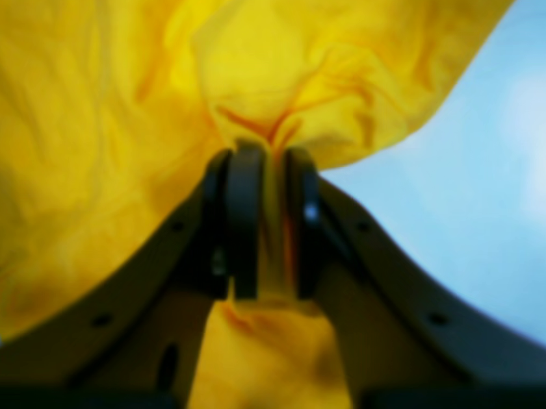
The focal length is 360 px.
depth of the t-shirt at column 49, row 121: 15.5 centimeters
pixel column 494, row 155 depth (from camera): 12.6 centimeters
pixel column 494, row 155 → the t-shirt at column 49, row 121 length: 18.1 centimeters
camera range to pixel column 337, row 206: 9.3 centimeters
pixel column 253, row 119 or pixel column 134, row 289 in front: Pixel column 134, row 289
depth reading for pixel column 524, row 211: 12.8 centimeters
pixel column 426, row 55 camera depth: 11.9 centimeters
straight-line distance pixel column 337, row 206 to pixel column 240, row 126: 5.2 centimeters
